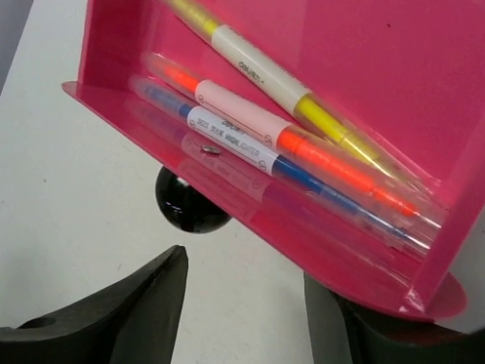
Operator: How far do the fingertips need to slide left or right to match up with the orange-red pen at [290, 135]?
Robot: 0.6 inches right
Operator: how far the thin blue pen at [270, 164] from gripper fingers
Robot: 1.7 inches
Operator: How far to the left or right of where the gripper is pointing is the yellow pen at [270, 81]?
Robot: 0.4 inches right
Operator: How far is the yellow pen at [270, 81] beyond where the jaws currently end, along the gripper axis?
Robot: 1.3 inches
Operator: How far to go forward till I'm level with the orange-red pen at [290, 135]?
Robot: 0.5 inches
